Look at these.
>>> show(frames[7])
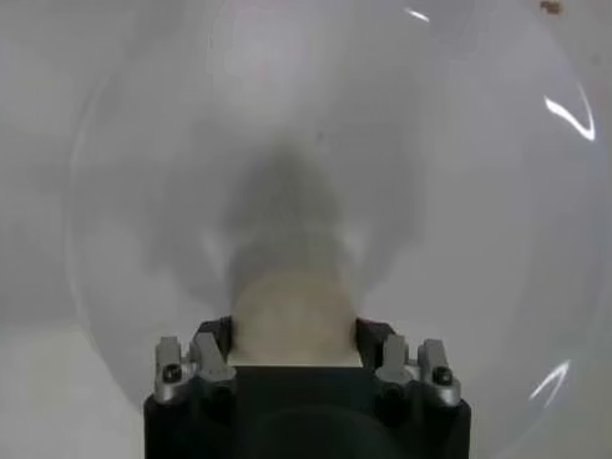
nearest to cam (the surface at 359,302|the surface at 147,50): the surface at 147,50
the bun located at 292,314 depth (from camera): 23.3cm
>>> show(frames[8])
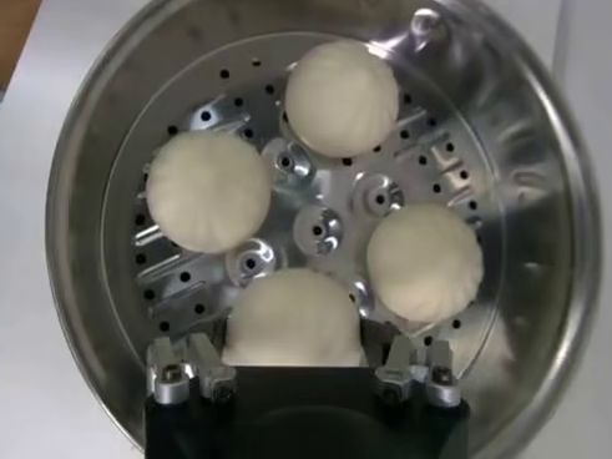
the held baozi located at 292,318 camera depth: 23.2cm
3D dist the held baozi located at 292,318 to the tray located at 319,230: 7.4cm
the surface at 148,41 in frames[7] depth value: 21.2cm
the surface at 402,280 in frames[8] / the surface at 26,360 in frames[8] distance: 35.1cm
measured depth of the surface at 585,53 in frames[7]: 28.7cm
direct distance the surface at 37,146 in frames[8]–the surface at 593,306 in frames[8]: 47.5cm
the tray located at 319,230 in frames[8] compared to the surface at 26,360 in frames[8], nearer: the tray located at 319,230 in frames[8]
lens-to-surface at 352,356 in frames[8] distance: 23.7cm
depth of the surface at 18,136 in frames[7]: 21.7cm
